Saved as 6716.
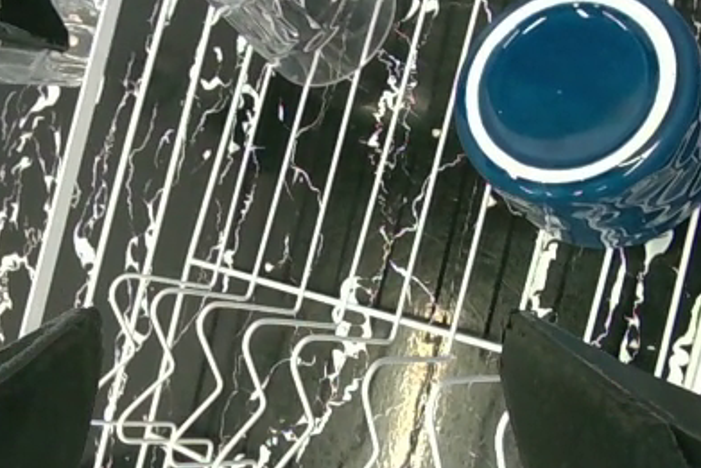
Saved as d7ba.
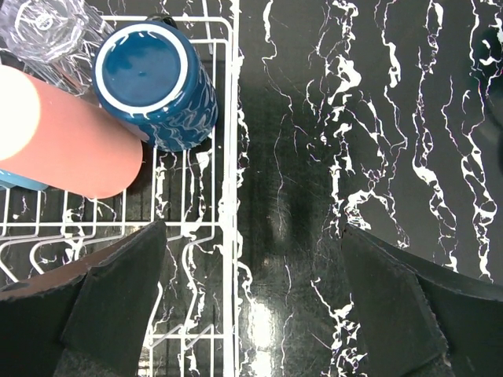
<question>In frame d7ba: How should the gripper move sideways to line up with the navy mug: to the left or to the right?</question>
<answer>left</answer>
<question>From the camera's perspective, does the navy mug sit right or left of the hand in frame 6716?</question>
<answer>right</answer>
